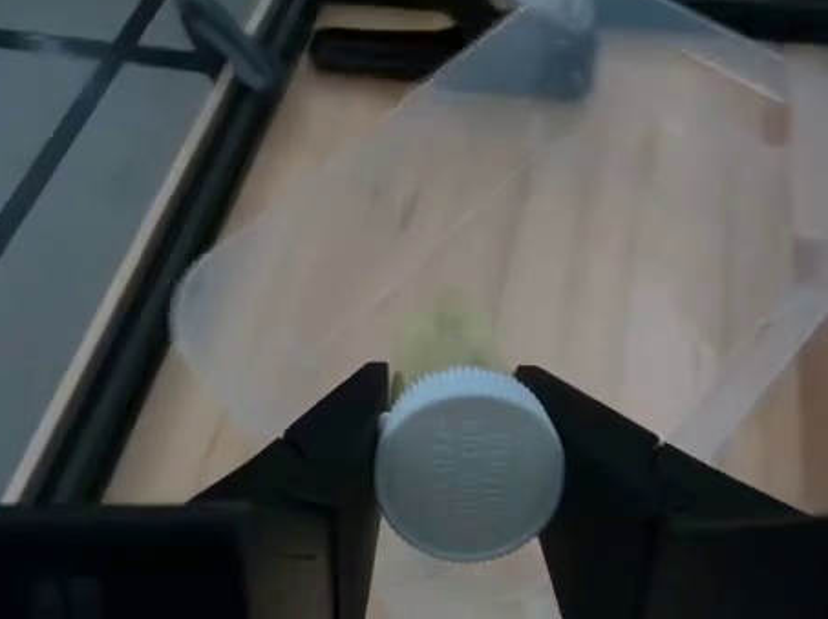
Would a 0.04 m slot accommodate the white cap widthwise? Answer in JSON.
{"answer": true}

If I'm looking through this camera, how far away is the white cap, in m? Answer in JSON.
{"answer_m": 0.075}

